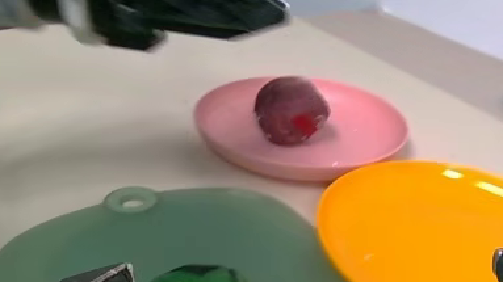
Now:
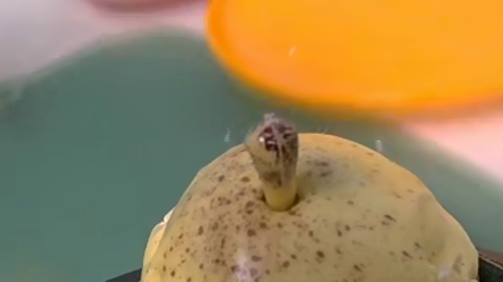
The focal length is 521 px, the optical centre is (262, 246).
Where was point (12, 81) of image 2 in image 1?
[147, 190]
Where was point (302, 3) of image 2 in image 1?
[377, 224]
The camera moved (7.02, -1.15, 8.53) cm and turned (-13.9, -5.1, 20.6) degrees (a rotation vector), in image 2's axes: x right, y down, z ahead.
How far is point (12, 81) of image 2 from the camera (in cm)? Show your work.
Match in image 1: (147, 190)
Lens distortion: small
Corrected for the turn = (147, 190) rotated by (13.9, 5.1, -20.6) degrees = (154, 99)
Parallax in x = 154 − 12 = 142 px
Pixels from centre = 154 − 262 = -108 px
Depth = (focal length × move right − pixels from centre × move ahead) ÷ parallax = (521 × 7.02 − (-108) × 8.53) ÷ 142 = (3657.42 − (-921.24)) ÷ 142 = 4578.66 ÷ 142 = 32.2 cm
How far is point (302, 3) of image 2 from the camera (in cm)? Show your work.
Match in image 1: (377, 224)
Lens distortion: small
Corrected for the turn = (377, 224) rotated by (13.9, 5.1, -20.6) degrees = (393, 42)
Parallax in x = 393 − 302 = 91 px
Pixels from centre = 393 − 262 = 131 px
Depth = (focal length × move right − pixels from centre × move ahead) ÷ parallax = (521 × 7.02 − 131 × 8.53) ÷ 91 = (3657.42 − 1117.43) ÷ 91 = 2539.99 ÷ 91 = 27.9 cm
